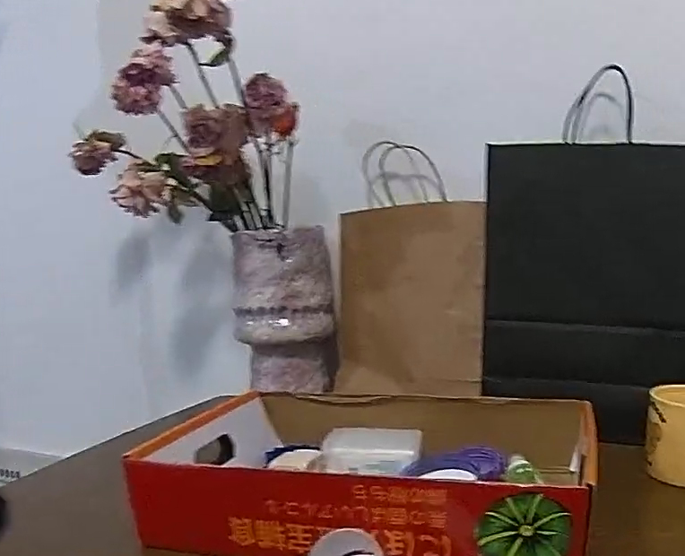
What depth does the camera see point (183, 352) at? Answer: ~107.9 centimeters
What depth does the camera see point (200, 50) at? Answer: ~99.6 centimeters
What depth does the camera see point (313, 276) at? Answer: ~86.3 centimeters
